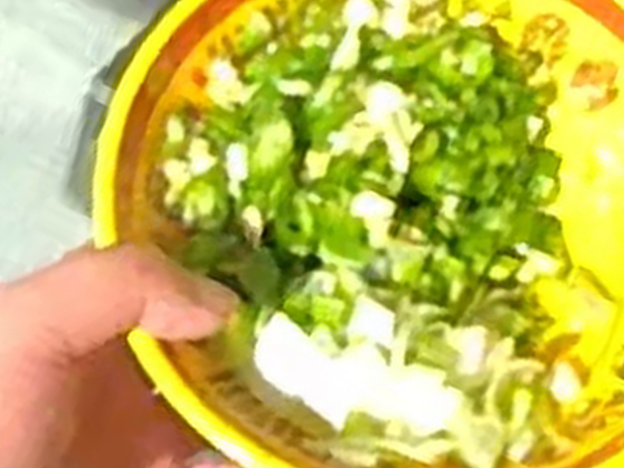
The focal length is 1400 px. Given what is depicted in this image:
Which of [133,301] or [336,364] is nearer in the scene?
[133,301]

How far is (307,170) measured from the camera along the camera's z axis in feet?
1.291

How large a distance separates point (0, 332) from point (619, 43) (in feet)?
0.648

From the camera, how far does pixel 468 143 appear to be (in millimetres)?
412

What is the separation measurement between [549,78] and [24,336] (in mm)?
181

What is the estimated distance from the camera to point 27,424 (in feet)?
1.059

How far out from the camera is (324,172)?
1.293 ft

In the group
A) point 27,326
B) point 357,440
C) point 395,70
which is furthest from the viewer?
point 395,70

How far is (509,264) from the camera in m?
0.419

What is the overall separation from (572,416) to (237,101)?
0.128 meters

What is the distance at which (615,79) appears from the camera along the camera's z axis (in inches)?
16.16

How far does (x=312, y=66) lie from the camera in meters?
0.403

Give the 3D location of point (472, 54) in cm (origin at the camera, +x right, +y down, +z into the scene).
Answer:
(4.7, -5.3, 41.2)

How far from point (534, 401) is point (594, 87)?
0.322 ft

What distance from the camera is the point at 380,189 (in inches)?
15.74

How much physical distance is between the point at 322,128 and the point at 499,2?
70 mm

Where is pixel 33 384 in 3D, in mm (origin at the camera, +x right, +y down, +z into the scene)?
(-64, 34, 324)

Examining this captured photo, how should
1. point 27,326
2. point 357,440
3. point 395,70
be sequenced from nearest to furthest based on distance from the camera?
point 27,326 < point 357,440 < point 395,70

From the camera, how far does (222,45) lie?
40.1cm

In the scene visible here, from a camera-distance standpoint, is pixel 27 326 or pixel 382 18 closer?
pixel 27 326

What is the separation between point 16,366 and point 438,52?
0.522 ft

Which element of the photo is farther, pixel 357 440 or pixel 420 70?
pixel 420 70

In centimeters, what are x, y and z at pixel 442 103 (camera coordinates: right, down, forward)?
(3.8, -3.8, 40.8)
